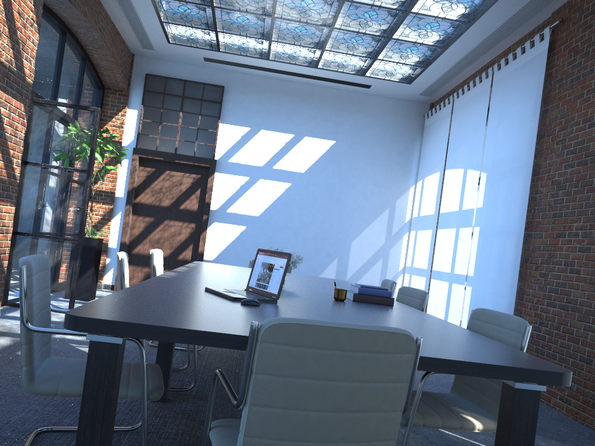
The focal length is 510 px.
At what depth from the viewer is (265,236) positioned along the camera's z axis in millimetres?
8951

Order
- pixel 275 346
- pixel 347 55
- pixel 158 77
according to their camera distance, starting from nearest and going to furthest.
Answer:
pixel 275 346
pixel 347 55
pixel 158 77

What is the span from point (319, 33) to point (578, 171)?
3.81 metres

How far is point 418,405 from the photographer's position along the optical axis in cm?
265

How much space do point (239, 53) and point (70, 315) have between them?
7133 mm

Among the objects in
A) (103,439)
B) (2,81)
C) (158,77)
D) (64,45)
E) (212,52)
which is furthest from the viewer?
(158,77)

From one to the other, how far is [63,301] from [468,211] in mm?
5201

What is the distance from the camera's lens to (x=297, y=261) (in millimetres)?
3959

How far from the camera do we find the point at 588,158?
15.1 ft

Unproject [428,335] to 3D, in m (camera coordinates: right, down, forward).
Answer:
(0.59, 0.42, 2.32)

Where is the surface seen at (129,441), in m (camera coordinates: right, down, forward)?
(-0.88, 1.04, 2.71)

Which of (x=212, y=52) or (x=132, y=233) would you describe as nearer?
(x=212, y=52)

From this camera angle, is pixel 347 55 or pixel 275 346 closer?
pixel 275 346

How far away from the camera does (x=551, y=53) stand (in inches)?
215

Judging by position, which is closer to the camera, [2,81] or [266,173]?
[2,81]

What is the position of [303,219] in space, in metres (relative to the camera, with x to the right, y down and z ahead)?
(0.11, -0.43, 9.01)

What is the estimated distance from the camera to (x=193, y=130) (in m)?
8.77

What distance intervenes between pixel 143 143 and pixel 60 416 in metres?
6.49

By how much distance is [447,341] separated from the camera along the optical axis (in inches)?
87.9

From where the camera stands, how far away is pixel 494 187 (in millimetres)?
6151

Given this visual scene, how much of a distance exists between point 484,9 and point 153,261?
4470 millimetres

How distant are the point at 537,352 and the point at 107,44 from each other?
22.2ft

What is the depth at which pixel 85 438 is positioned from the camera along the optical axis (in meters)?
1.75
